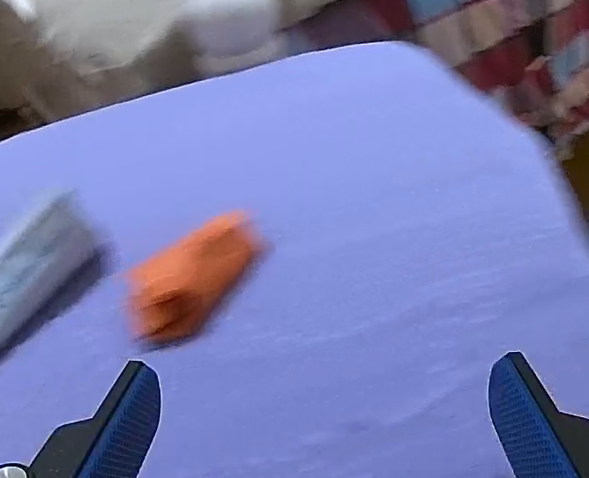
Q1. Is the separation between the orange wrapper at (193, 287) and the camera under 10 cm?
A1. No.

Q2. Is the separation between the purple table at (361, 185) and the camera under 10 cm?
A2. No.

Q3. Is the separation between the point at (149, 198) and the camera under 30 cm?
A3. Yes.

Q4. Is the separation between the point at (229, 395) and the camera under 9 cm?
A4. No.

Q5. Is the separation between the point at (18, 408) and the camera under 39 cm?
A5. Yes.

